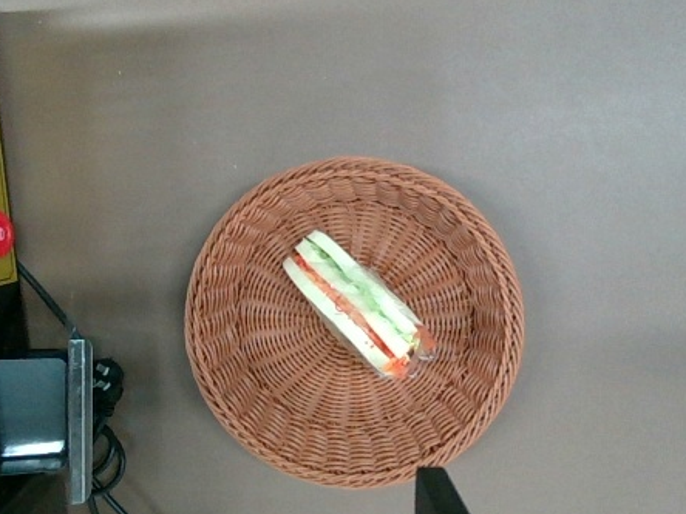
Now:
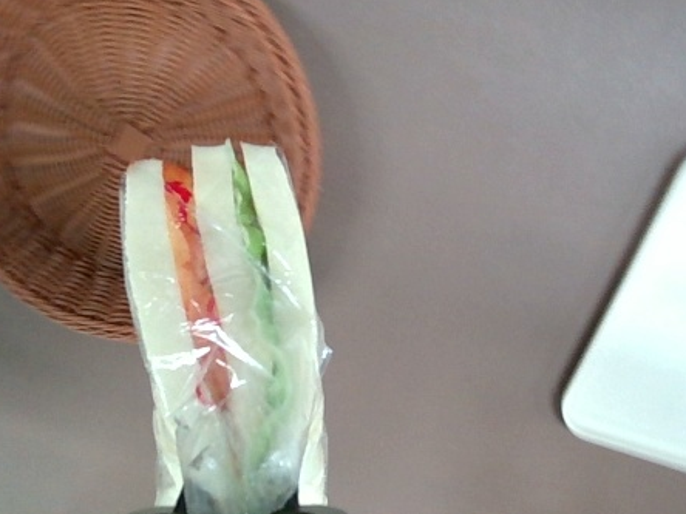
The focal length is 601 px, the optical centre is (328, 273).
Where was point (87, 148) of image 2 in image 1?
[312, 335]
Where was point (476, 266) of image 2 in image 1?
[661, 317]
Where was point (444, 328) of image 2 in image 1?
[653, 379]
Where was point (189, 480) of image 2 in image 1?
moved
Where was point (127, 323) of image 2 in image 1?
[391, 468]
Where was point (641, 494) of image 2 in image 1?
out of view
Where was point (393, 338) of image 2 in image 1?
[612, 404]
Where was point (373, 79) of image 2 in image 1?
[521, 201]
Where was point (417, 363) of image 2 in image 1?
[642, 419]
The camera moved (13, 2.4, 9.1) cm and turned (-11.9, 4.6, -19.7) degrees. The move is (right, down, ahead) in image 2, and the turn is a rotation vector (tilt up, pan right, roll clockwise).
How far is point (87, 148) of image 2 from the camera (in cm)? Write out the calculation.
Match in image 1: (312, 335)
Lens distortion: small
With the camera's turn undone = (312, 335) rotated by (11.9, -4.6, 19.7) degrees = (265, 195)
Parallax in x = 265 - 87 = 178 px
Pixels from centre = 265 - 328 = -63 px
Depth = (focal length * move right - pixels from centre * move ahead) / parallax = (601 * 13 - (-63) * 9.1) / 178 = (7813 - (-573.3)) / 178 = 8386.3 / 178 = 47.1 cm
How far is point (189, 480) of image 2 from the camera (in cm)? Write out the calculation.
Match in image 1: it moved, so can't triangulate
Depth ≈ 12.4 cm
